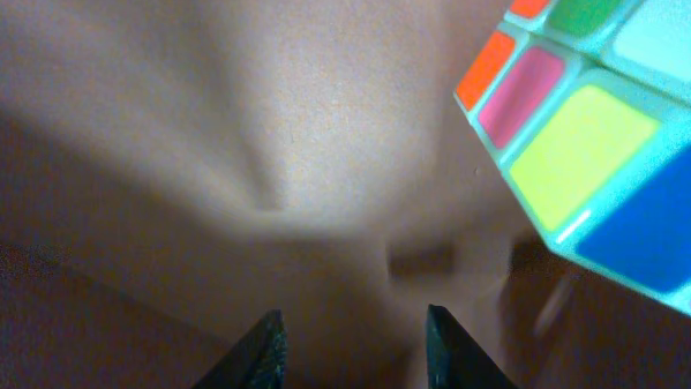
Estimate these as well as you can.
Give me the depth of the spot at (323, 339).
Answer: Somewhere near 5.5 inches.
I want to know how far the spot at (494, 212) is from the camera.
Answer: 4.2 inches or so.
the camera and the spot at (370, 189) more than 8.7 inches apart?
Answer: No
How far into the scene is the spot at (302, 144), counting from the camera?
Answer: Estimated at 3.8 inches.
